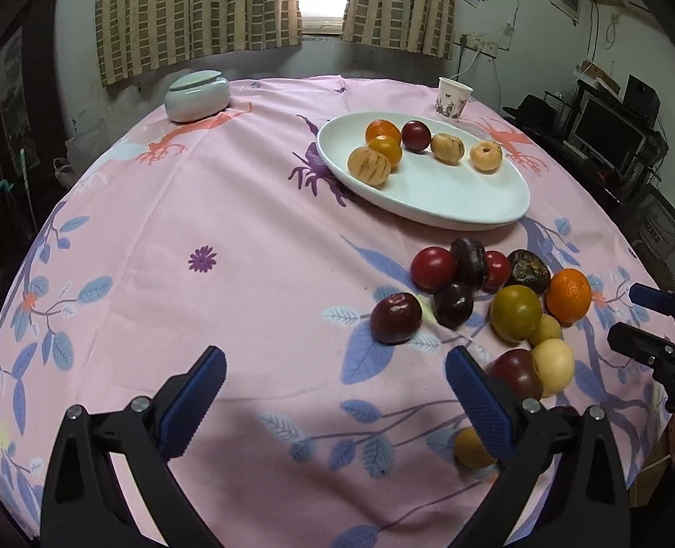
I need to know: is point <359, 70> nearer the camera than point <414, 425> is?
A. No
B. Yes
A. No

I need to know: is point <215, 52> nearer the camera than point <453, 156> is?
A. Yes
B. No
B. No

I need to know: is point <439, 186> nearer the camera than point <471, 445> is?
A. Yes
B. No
B. No

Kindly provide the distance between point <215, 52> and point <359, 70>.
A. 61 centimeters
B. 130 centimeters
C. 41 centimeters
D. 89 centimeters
A. 61 centimeters

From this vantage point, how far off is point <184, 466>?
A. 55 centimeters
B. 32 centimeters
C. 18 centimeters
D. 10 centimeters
D. 10 centimeters

